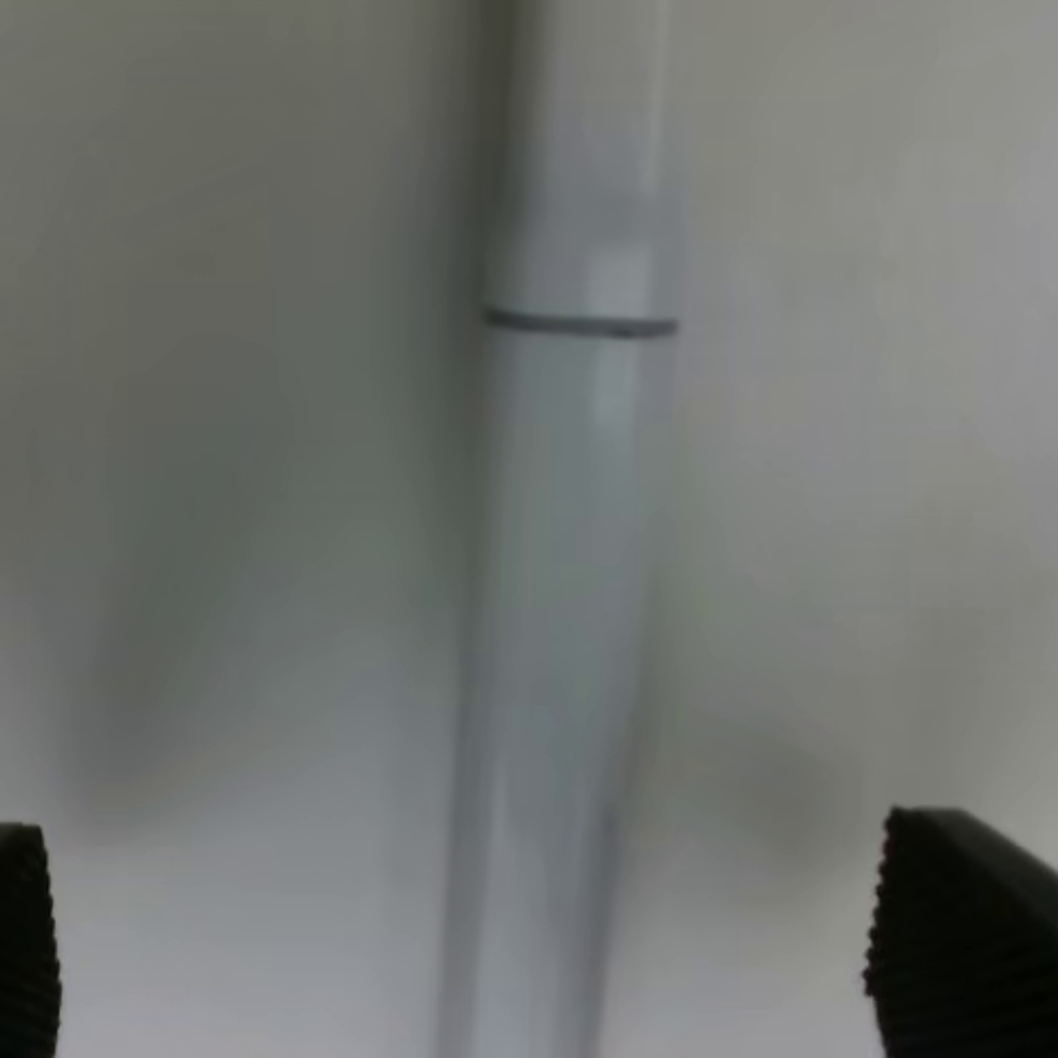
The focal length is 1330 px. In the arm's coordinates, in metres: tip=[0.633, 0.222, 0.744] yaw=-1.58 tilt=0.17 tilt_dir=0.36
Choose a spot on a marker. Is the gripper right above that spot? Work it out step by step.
Marker: at (565, 662)
Where the gripper would land: (459, 843)
Error right in the image ≈ 0.010 m
Error up in the image ≈ 0.018 m
Image right, in the arm's axes = (cos(yaw), sin(yaw)) = (cos(-1.58), sin(-1.58)) = (-0.009, -1.000)
Image up, in the arm's axes = (-sin(yaw), cos(yaw)) = (1.000, -0.009)
Move = error right × image right + error up × image up = 0.010 × (-0.009, -1.000) + 0.018 × (1.000, -0.009) = (0.018, -0.010) m
Target = tip + move = (0.633, 0.222) + (0.018, -0.010) = (0.651, 0.212) m
Distance to move = √(0.018² + (-0.010)²) = 0.021 m
Lined up (within 0.02 m)? 0.021 ≥ 0.02, so no
